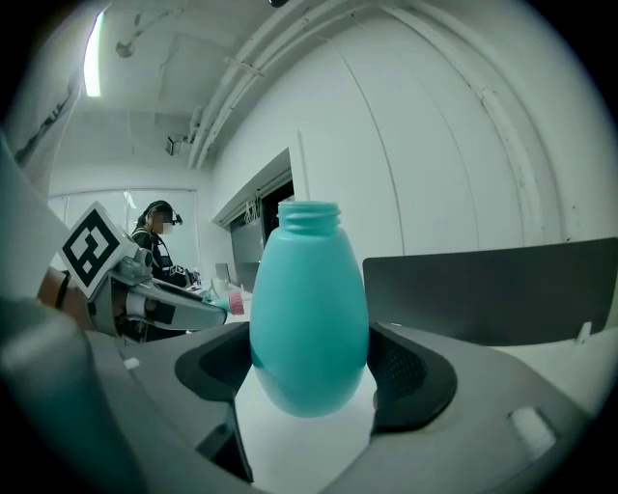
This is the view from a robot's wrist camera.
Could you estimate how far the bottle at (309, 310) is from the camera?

~7.0 cm

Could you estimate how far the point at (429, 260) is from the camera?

~28.2 cm

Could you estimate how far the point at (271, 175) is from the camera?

~119.8 cm

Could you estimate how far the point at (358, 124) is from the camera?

~58.2 cm

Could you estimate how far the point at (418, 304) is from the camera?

~30.6 cm

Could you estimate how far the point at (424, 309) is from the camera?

~29.5 cm

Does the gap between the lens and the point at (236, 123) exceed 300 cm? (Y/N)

N

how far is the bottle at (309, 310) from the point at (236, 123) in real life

~250.0 cm

